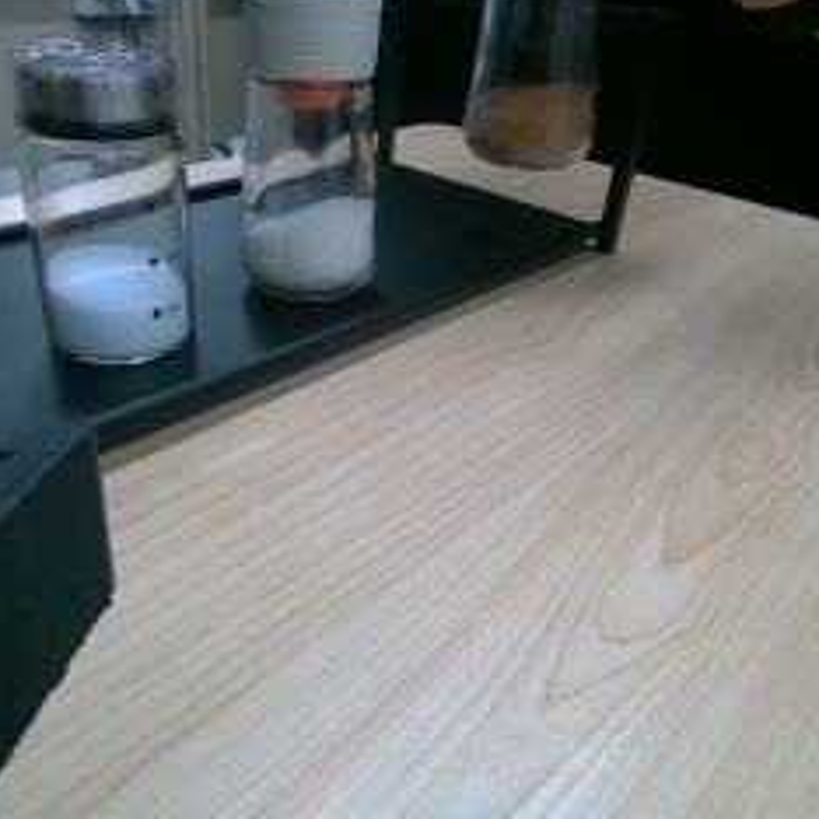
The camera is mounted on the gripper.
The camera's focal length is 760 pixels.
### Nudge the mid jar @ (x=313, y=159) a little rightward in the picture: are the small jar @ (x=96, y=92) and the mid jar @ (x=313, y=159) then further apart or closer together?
further apart

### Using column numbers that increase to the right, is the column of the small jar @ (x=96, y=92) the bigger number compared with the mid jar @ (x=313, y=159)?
no

